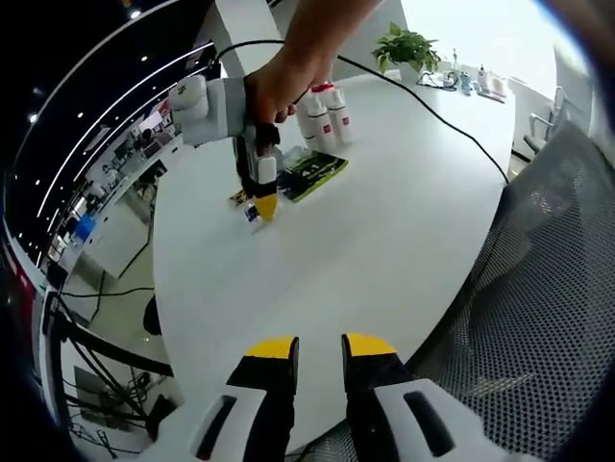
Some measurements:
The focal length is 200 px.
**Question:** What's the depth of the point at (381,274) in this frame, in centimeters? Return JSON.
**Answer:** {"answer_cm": 19.1}

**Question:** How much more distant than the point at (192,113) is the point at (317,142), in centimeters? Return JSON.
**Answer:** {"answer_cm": 22.1}

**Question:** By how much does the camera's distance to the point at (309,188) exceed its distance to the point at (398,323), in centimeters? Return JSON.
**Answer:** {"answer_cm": 14.6}

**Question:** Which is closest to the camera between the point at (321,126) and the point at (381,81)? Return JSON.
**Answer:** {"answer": "point at (321,126)"}

